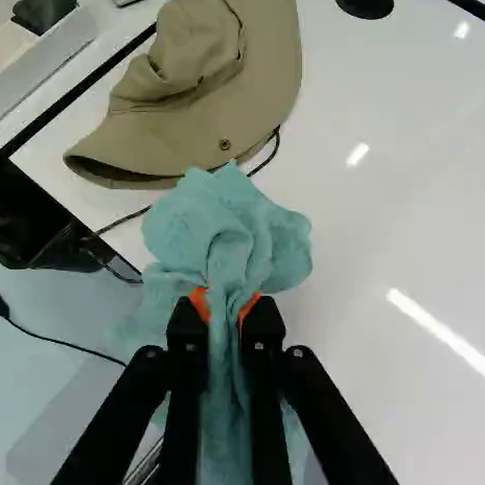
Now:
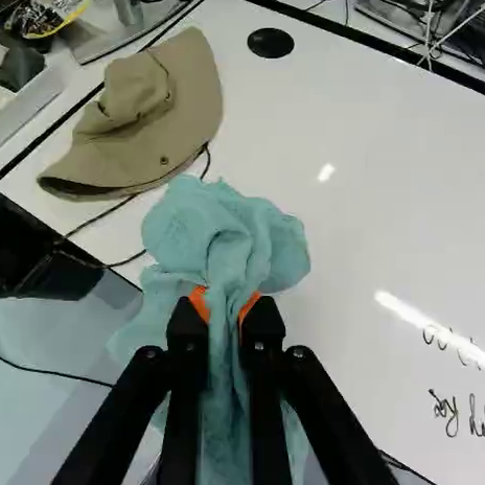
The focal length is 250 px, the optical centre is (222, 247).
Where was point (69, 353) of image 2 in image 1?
[81, 326]
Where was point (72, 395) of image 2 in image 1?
[82, 370]
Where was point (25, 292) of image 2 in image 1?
[40, 264]
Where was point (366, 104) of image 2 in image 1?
[482, 94]
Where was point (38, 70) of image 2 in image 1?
[67, 9]
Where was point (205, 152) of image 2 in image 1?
[275, 136]
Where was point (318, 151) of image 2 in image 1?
[421, 150]
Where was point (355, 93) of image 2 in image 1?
[470, 78]
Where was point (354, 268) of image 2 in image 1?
[459, 313]
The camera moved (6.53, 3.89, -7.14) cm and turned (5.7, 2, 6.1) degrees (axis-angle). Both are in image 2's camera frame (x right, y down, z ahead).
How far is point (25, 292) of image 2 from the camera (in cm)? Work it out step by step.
In image 1: (40, 264)
Lens distortion: small
With the camera's turn undone = (40, 264) rotated by (-5.7, -2, -6.1) degrees = (28, 311)
Parallax in y = 311 − 292 = 19 px
Pixels from centre = 311 − 247 = 64 px
Depth = (focal length × move down − pixels from centre × move ahead) ÷ parallax = (250 × 3.89 − 64 × (-7.14)) ÷ 19 = (972.5 − (-456.96)) ÷ 19 = 1429.46 ÷ 19 = 75.2 cm
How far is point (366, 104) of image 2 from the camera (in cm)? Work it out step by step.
In image 1: (482, 94)
Lens distortion: too large to triangulate
Estimated depth ≈ 41.3 cm
